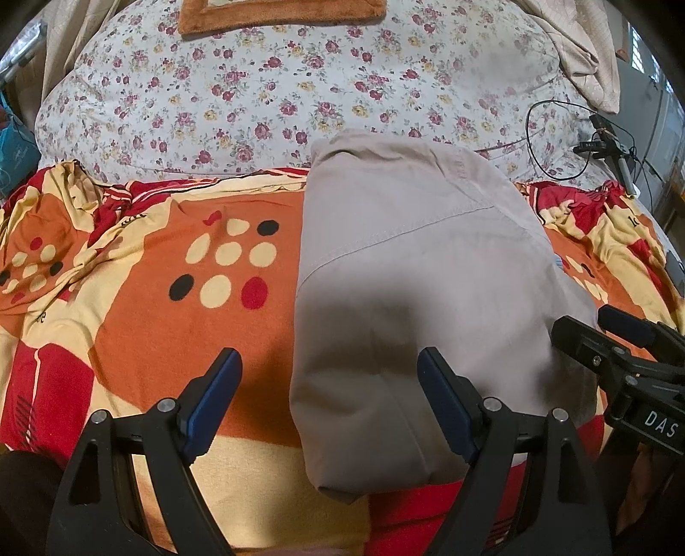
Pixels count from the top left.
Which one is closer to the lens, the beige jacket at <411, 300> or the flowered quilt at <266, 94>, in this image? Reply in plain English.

For the beige jacket at <411, 300> versus the flowered quilt at <266, 94>, closer to the camera is the beige jacket.

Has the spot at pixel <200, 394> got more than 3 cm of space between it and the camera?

Yes

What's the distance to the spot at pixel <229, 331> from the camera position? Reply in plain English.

Measured from the camera, the spot at pixel <229, 331> is 19.0 cm away.

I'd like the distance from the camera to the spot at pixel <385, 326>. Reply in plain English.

The z-distance from the camera to the spot at pixel <385, 326> is 13.8 cm.

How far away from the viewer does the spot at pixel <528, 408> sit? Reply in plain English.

From where the picture was taken, the spot at pixel <528, 408> is about 9.6 cm away.

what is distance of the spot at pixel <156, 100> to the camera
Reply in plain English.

The range from the camera to the spot at pixel <156, 100> is 33.9 cm.

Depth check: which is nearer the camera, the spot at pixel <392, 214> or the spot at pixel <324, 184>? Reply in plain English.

When the spot at pixel <392, 214> and the spot at pixel <324, 184> are compared by distance to the camera, the closer is the spot at pixel <392, 214>.

